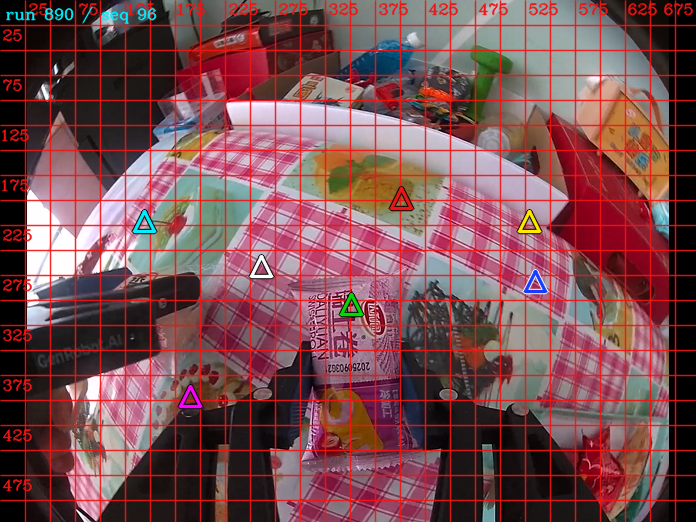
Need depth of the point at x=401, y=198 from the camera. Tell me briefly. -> 17.2 cm from the camera.
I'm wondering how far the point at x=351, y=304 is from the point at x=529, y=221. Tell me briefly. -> Roughly 17.5 cm in a straight line.
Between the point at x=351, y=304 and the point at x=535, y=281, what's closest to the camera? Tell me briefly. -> the point at x=351, y=304
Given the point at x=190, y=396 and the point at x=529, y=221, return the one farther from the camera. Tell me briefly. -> I think the point at x=529, y=221.
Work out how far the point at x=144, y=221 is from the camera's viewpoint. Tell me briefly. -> Estimated at 18.1 cm.
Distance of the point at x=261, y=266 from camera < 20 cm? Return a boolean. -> True
